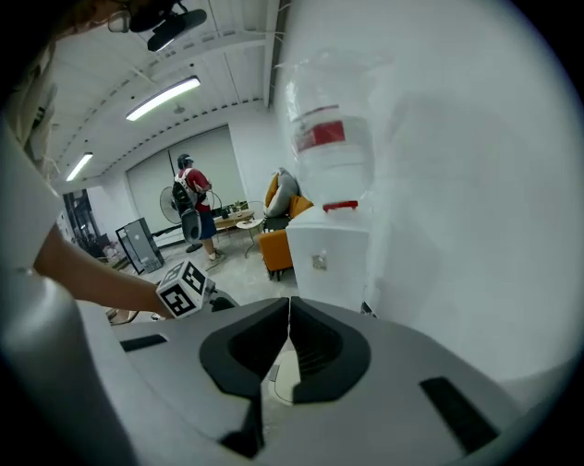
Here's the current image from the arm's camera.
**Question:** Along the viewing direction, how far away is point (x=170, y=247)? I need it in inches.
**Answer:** about 130.5in

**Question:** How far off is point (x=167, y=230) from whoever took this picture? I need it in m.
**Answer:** about 3.342m

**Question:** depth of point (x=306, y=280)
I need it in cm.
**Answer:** about 56.3cm

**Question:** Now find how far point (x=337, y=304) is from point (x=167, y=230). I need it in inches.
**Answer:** about 188.6in

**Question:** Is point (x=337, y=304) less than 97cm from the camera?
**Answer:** yes

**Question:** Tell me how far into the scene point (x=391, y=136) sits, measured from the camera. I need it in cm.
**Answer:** about 39.4cm

